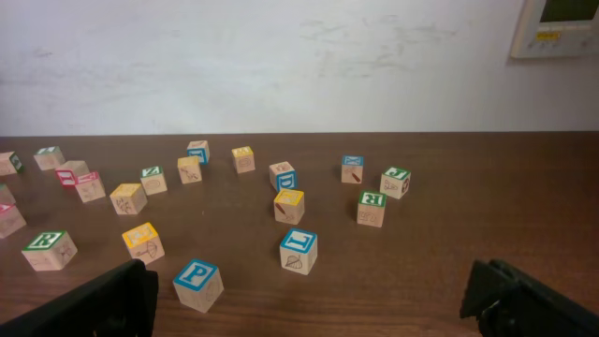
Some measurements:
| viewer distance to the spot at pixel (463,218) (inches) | 15.0 |
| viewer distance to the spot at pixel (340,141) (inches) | 23.7 |
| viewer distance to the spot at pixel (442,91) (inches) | 23.3 |
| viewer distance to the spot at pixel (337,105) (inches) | 24.3 |
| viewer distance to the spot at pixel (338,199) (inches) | 16.9 |
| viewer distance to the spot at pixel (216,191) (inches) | 18.1 |
